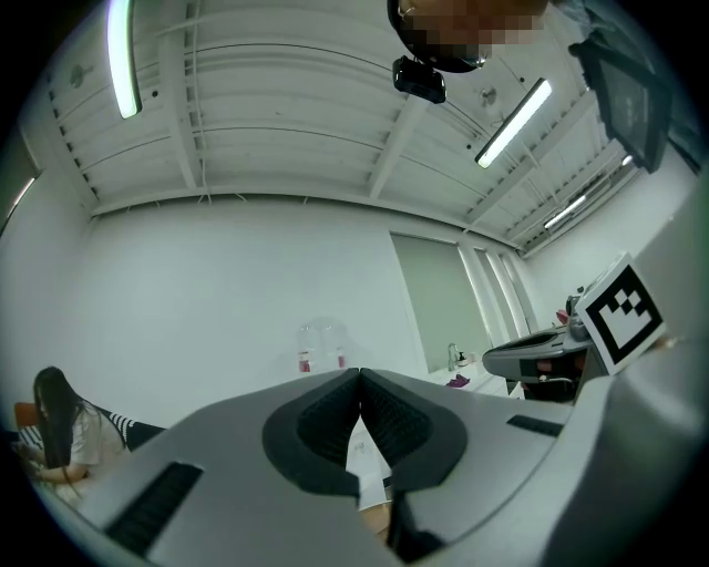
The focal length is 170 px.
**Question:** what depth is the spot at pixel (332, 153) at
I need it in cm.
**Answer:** Around 144.7 centimetres.

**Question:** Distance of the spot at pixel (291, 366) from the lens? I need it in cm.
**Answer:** Looks like 103.8 centimetres.

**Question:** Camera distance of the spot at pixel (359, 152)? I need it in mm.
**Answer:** Approximately 1469 millimetres.

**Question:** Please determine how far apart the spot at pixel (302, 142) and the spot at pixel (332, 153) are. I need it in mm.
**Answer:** Around 319 millimetres, point to point.

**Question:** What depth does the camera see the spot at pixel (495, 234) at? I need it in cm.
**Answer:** Close to 281.3 centimetres.

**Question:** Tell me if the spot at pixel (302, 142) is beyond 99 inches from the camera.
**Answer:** no

